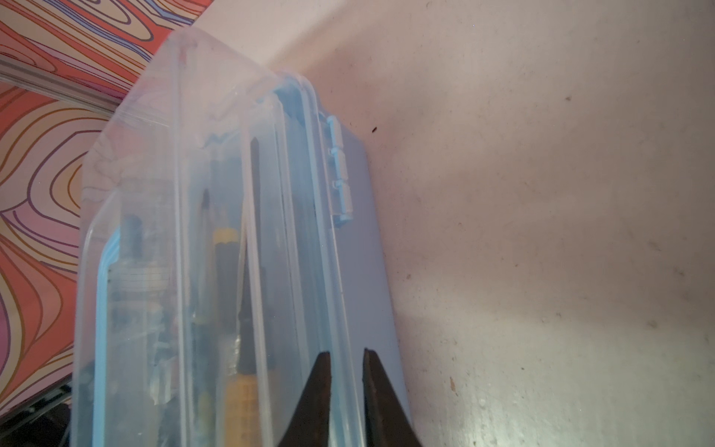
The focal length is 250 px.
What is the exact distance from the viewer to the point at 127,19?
0.413 metres

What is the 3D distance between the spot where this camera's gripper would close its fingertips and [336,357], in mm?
11

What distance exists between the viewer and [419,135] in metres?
0.168

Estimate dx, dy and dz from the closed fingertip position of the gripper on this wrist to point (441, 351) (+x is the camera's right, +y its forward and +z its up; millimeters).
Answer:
(60, 57, -22)

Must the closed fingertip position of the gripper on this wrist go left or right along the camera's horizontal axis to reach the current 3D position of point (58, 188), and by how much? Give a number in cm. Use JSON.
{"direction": "left", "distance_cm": 61.2}

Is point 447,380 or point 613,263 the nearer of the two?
point 613,263

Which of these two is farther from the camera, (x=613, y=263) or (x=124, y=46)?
(x=124, y=46)

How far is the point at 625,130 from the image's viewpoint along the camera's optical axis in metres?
0.115

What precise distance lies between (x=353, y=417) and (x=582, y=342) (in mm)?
111

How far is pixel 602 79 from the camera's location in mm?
120

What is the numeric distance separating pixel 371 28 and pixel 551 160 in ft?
0.512

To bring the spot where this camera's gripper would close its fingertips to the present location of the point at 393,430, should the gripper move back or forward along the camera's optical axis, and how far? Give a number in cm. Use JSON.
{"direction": "back", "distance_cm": 3.5}

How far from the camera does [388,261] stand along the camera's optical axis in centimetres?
17.4

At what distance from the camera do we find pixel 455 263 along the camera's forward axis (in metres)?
0.150

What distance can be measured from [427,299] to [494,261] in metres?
0.044

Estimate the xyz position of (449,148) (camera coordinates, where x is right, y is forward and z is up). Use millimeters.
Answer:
(66, 157, 44)

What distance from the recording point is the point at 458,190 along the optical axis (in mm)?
152

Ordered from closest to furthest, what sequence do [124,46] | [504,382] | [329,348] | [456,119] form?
[329,348]
[504,382]
[456,119]
[124,46]

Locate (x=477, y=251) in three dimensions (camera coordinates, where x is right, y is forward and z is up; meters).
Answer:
(0.077, 0.144, -0.015)

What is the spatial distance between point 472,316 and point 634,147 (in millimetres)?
105

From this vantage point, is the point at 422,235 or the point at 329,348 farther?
the point at 422,235

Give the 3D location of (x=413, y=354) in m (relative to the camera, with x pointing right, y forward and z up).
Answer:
(0.044, 0.160, -0.079)

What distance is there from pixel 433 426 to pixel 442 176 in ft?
0.468

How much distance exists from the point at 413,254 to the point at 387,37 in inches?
6.00

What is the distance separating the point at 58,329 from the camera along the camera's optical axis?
1.698 ft

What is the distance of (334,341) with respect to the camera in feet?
0.350

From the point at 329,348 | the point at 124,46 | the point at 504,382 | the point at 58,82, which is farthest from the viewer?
the point at 58,82
